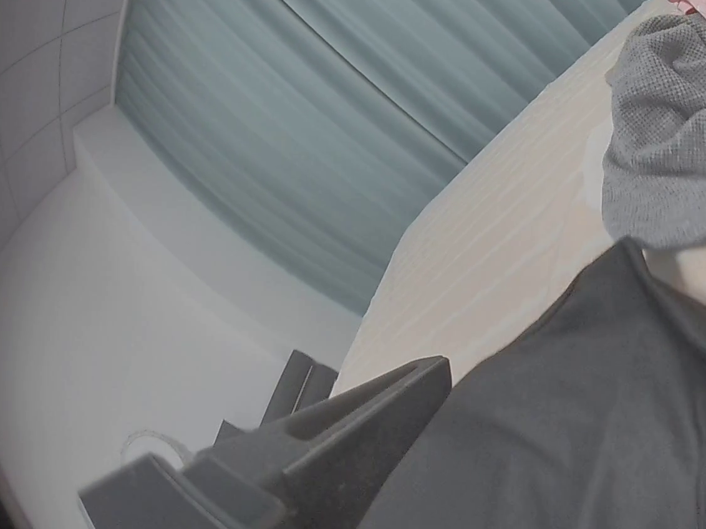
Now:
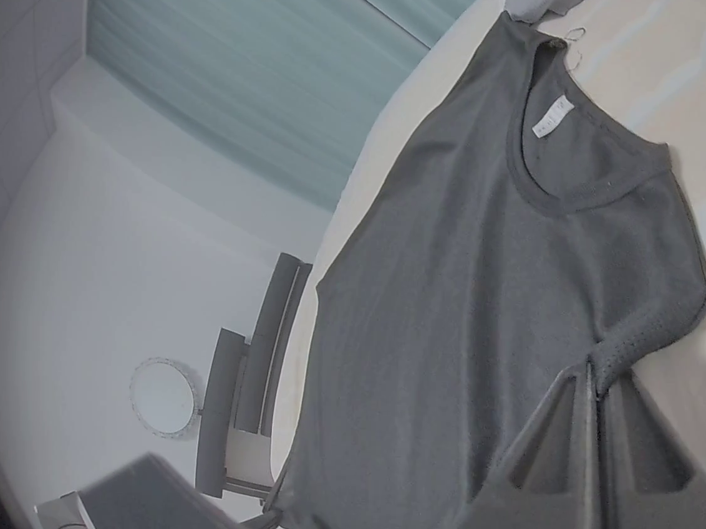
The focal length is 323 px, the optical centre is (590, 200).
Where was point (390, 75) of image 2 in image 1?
[422, 182]
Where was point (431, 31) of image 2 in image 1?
[468, 141]
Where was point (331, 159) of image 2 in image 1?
[356, 259]
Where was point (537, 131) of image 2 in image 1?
out of view
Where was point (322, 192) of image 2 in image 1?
[345, 290]
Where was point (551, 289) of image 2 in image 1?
out of view
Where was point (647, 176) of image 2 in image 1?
out of view
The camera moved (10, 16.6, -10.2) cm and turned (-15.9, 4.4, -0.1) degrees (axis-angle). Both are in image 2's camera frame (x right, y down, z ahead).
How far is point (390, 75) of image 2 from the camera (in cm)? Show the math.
Same point in image 1: (422, 182)
Lens distortion: too large to triangulate
Depth ~ 148.4 cm
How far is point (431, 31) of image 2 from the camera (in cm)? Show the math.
Same point in image 1: (468, 141)
Lens distortion: too large to triangulate
Depth ~ 135.9 cm
